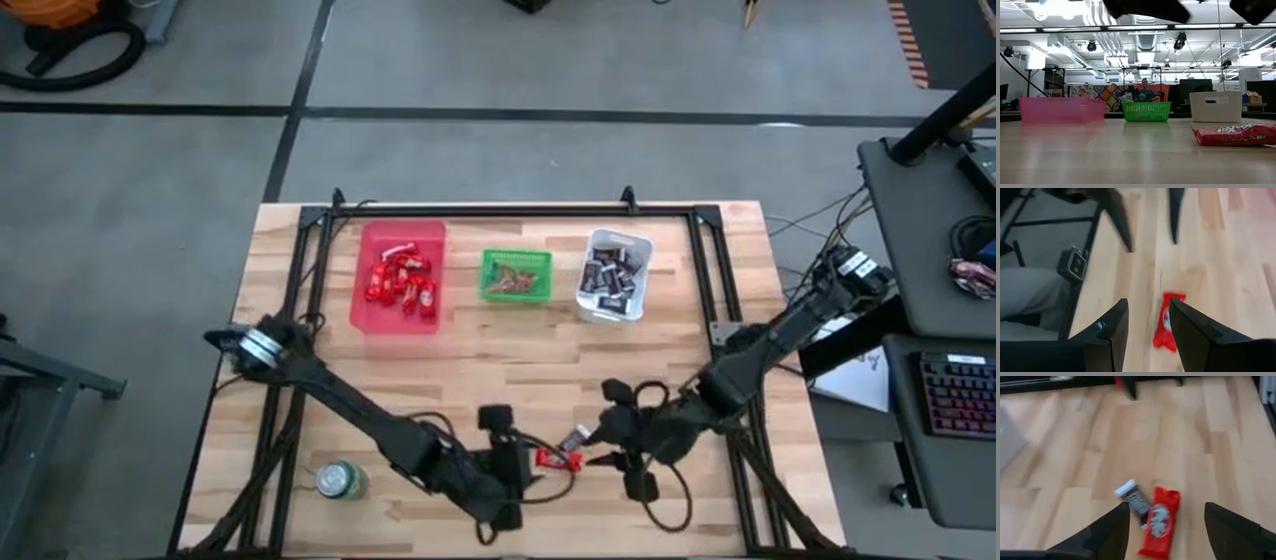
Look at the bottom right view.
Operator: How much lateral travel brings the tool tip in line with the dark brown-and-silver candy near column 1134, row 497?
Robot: 3.2 cm to the left.
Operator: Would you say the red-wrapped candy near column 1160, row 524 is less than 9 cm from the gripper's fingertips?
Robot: No.
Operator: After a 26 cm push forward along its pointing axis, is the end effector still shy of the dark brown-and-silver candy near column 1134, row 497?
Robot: No.
